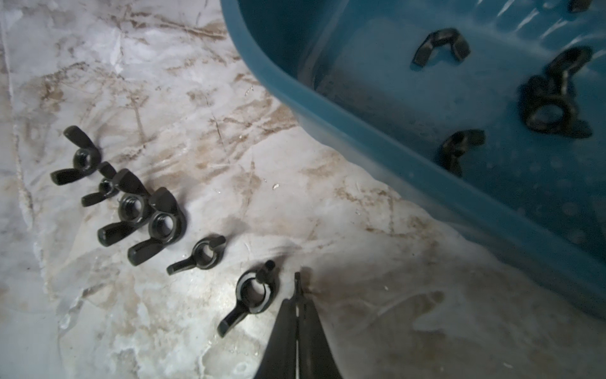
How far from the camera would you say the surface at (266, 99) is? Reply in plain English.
Estimated at 129 mm.
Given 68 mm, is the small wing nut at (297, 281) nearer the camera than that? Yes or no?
No
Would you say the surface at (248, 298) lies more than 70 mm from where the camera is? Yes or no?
Yes
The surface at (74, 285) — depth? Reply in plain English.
Around 129 mm.
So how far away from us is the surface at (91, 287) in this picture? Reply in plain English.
Maybe 128 mm.
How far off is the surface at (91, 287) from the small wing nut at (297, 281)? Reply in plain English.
Straight line: 128 mm.
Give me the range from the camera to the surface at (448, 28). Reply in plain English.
It's roughly 111 mm from the lens.
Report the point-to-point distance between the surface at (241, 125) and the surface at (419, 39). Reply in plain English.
Estimated: 110 mm.
